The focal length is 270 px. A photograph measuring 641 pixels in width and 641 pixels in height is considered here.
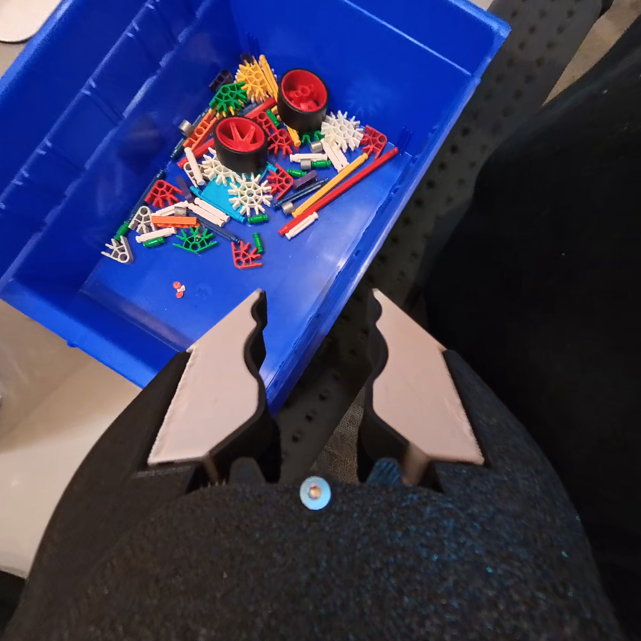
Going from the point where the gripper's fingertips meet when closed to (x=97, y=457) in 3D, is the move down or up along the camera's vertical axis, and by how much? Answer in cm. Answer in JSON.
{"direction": "down", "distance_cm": 4.7}

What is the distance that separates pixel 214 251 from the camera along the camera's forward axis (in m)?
0.238

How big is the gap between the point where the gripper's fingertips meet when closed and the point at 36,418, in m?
0.273

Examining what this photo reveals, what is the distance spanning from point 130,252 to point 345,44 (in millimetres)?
234

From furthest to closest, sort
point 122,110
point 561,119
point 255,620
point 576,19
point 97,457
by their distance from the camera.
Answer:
point 576,19
point 122,110
point 561,119
point 97,457
point 255,620

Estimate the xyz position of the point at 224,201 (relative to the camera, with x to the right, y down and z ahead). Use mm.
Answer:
(-84, -105, 237)

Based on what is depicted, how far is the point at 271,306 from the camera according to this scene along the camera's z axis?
0.779 ft

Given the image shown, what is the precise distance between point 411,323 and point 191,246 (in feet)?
0.671

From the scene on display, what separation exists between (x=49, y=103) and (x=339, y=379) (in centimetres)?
26.4

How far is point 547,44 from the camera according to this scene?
0.876ft

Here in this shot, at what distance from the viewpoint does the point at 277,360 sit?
0.236 meters

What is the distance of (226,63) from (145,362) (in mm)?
264

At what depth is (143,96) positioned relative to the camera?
19.5cm

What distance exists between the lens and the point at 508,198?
16.5 centimetres

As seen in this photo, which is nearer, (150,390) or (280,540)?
(280,540)

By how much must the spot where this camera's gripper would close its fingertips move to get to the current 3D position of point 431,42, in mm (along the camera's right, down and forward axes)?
(70, -159, 18)

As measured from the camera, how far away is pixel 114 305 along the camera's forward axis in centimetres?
23.2

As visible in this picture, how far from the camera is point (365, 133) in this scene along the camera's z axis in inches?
9.71

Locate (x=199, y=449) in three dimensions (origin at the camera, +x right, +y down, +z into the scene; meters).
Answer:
(-0.028, 0.030, 0.063)

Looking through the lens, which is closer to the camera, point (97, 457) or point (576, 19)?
point (97, 457)

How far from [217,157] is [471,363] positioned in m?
0.259

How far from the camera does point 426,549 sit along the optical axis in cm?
4.4

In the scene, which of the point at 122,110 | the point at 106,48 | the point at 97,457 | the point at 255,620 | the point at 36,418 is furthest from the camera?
the point at 36,418

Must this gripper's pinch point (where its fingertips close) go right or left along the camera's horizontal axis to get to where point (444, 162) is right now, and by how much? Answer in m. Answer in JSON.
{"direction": "right", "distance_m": 0.118}

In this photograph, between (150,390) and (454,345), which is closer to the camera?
(150,390)

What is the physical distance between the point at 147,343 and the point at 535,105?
0.424 metres

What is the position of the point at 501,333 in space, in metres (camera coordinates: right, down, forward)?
(0.111, 0.008, 0.165)
